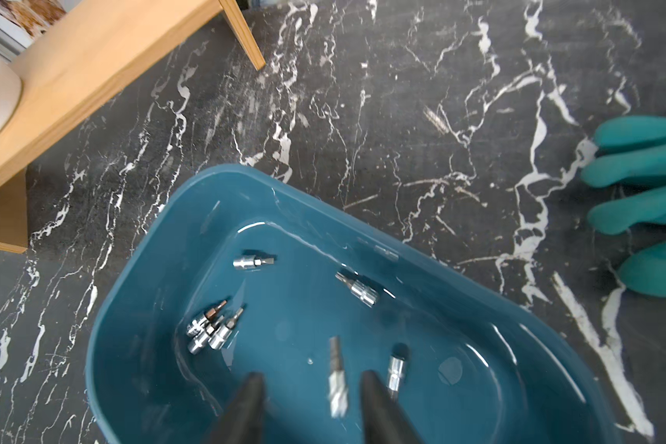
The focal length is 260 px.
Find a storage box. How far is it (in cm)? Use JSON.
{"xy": [141, 322], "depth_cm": 19.0}
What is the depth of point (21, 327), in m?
0.287
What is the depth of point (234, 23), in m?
0.250
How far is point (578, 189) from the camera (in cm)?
16.7
